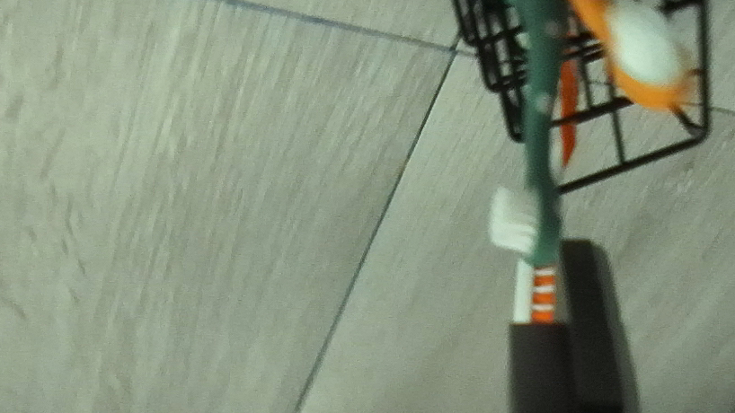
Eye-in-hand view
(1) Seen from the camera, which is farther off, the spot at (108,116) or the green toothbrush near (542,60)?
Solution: the spot at (108,116)
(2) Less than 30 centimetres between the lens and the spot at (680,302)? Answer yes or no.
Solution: no
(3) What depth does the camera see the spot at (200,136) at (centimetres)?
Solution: 38.9 centimetres
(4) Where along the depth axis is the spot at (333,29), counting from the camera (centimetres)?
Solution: 36.9 centimetres
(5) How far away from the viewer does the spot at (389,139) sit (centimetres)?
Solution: 40.9 centimetres
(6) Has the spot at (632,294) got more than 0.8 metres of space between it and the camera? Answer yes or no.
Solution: no
